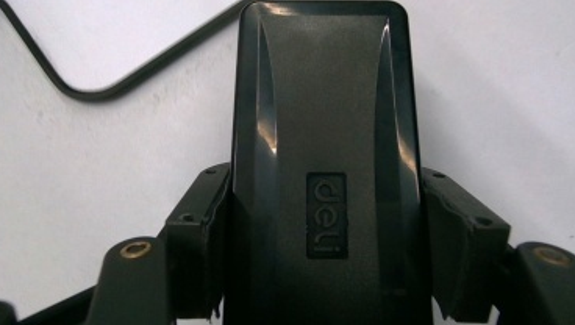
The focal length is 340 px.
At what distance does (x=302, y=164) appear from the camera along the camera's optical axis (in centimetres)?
7.7

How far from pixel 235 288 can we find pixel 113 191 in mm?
78

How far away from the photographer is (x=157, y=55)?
0.450 ft

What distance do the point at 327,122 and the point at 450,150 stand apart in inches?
2.81

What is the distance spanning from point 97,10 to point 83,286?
0.11m

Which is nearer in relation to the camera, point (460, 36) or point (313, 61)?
point (313, 61)

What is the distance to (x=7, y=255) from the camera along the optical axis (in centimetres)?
12.1

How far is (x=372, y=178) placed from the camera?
0.251ft

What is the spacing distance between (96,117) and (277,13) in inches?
3.55

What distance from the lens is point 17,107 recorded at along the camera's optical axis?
0.14m

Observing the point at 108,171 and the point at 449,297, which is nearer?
the point at 449,297

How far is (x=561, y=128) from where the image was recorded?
0.426 feet

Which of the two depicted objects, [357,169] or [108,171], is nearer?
[357,169]

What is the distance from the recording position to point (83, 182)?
12.7 cm

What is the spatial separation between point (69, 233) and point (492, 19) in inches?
7.43

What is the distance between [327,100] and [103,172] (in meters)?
0.09

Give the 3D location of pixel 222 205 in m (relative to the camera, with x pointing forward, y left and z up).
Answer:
(0.074, 0.014, -0.009)

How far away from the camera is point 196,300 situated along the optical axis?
2.57 inches

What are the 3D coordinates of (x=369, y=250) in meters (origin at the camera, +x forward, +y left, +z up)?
(0.073, -0.018, -0.019)

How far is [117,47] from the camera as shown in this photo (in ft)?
0.45

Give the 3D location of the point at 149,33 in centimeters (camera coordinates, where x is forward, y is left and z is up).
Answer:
(14.0, 5.7, 5.3)
